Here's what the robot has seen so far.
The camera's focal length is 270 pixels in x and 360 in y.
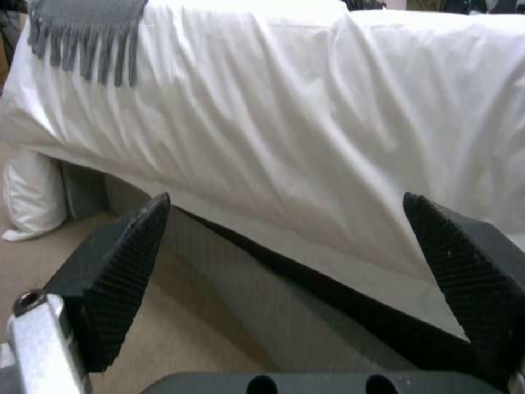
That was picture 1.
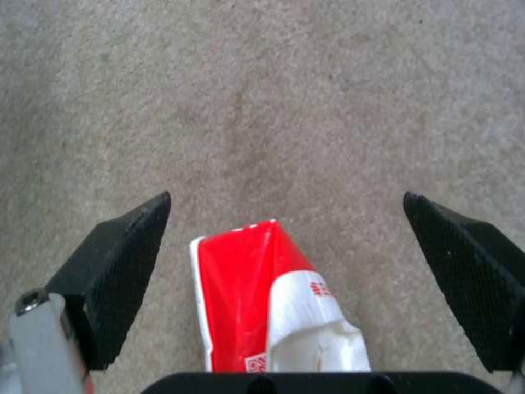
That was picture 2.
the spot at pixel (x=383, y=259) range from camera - 7.7 inches
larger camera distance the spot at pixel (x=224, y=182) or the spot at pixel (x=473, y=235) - the spot at pixel (x=224, y=182)
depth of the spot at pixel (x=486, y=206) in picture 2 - 7.8 inches
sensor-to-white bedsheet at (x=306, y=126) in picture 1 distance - 13.9 inches
